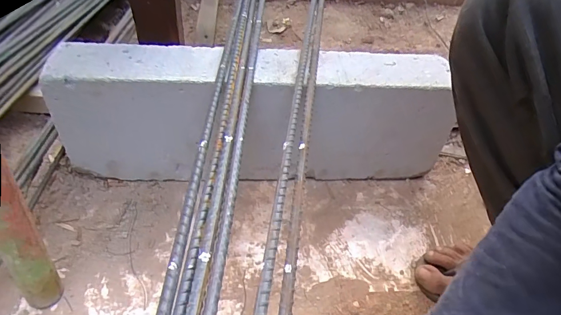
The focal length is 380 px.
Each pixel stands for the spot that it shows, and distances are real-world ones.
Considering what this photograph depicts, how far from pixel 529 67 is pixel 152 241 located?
0.507 m

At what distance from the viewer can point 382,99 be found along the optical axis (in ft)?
1.803

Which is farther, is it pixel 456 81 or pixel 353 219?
pixel 353 219

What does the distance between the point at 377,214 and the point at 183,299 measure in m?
0.404

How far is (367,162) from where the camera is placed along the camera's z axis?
0.647 meters

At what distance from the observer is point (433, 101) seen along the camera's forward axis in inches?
22.30

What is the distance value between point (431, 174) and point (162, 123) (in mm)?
481

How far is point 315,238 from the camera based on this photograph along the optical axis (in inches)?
22.93

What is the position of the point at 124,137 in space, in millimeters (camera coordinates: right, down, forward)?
(-234, -30, 572)

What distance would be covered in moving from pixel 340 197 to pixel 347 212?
0.033 m

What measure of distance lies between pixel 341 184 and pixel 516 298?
1.300 feet

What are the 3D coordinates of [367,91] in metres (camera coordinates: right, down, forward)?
(0.123, -0.095, 0.542)

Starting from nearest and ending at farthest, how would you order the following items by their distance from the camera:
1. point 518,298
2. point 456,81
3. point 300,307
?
point 518,298, point 456,81, point 300,307

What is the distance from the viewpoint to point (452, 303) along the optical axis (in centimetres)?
29.6

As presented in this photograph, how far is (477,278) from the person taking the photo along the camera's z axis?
0.960 ft

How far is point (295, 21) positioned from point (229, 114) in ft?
2.655

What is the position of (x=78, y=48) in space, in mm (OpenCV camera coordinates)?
(-292, -158, 550)

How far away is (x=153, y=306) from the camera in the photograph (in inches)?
19.36

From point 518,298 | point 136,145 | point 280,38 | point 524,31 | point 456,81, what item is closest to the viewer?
point 518,298

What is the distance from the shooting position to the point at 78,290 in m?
0.498

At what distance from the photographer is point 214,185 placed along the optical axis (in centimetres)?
37.5

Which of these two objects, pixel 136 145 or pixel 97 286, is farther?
pixel 136 145

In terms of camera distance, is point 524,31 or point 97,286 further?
point 97,286
